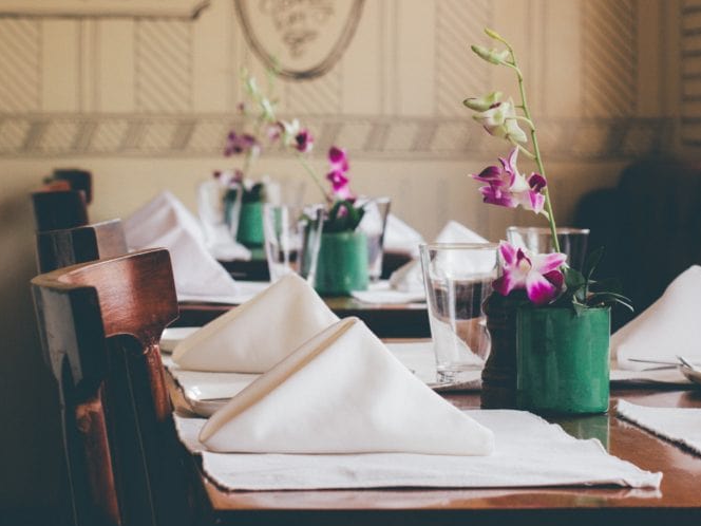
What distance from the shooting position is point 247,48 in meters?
4.20

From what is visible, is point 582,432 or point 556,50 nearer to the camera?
point 582,432

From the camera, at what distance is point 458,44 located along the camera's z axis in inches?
169

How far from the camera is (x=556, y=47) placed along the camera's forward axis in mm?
4331

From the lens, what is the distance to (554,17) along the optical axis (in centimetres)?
432

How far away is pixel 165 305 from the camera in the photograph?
47.2 inches

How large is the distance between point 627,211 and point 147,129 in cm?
157

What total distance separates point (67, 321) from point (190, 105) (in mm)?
3304

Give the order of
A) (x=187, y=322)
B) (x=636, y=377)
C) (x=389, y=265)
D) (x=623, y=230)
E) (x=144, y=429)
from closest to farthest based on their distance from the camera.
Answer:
(x=144, y=429) → (x=636, y=377) → (x=187, y=322) → (x=389, y=265) → (x=623, y=230)

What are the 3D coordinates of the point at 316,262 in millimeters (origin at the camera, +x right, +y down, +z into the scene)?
(-66, -1, 2437)

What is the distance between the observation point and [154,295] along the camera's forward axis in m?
1.18

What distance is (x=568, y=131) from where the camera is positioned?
4.34 m

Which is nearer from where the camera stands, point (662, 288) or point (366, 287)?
point (366, 287)

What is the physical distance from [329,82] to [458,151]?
491mm

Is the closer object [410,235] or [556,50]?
[410,235]

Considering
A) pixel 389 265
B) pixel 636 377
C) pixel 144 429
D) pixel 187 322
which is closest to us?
pixel 144 429

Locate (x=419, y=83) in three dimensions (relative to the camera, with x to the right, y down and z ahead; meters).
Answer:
(0.23, -0.60, 4.26)

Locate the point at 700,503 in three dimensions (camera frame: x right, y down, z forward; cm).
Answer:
(25, 17, 91)

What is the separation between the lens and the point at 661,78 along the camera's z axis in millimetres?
4370

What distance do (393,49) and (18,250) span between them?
4.65 ft

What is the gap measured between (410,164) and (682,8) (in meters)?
1.03

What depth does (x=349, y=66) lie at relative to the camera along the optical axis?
4.24 meters

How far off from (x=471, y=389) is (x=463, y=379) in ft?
0.05
